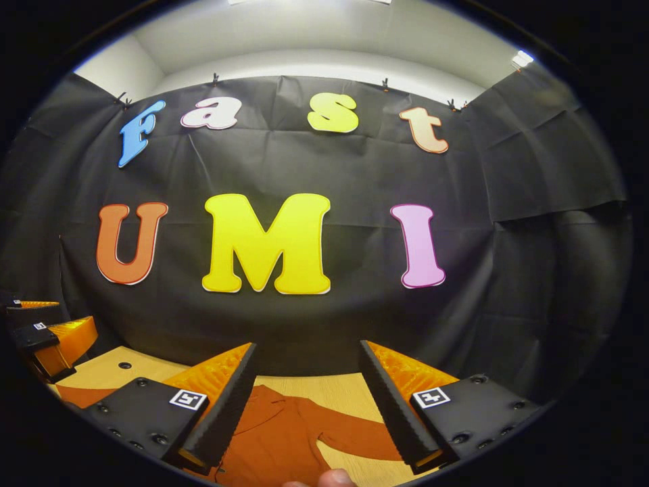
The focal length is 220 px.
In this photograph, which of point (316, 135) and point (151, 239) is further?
point (316, 135)

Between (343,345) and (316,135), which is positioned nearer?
(343,345)

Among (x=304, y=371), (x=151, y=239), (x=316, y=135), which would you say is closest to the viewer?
(x=151, y=239)

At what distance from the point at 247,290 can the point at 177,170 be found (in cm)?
50.3

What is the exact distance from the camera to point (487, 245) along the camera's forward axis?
2.215 feet

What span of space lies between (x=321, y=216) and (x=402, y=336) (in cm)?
51.6

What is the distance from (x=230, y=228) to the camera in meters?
0.563

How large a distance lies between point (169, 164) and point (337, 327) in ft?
2.620

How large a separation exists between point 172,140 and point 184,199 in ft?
0.903

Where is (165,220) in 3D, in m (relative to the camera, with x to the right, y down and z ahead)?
(-0.487, -0.087, 0.530)

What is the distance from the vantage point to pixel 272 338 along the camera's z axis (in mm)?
546

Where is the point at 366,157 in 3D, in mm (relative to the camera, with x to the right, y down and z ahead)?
(153, -341, 694)

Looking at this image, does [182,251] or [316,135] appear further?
[316,135]

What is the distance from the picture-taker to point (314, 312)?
56.5 cm

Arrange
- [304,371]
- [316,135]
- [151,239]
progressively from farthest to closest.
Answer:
[316,135], [304,371], [151,239]

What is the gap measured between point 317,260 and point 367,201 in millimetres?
264

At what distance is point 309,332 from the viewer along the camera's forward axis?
564mm

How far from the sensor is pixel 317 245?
1.960 ft

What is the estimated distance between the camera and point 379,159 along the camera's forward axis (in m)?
0.700

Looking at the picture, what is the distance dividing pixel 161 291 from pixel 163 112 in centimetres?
77.2

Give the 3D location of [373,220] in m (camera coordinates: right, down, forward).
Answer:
(0.151, -0.079, 0.647)

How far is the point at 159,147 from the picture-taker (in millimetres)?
510

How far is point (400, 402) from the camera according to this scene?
6.3 cm
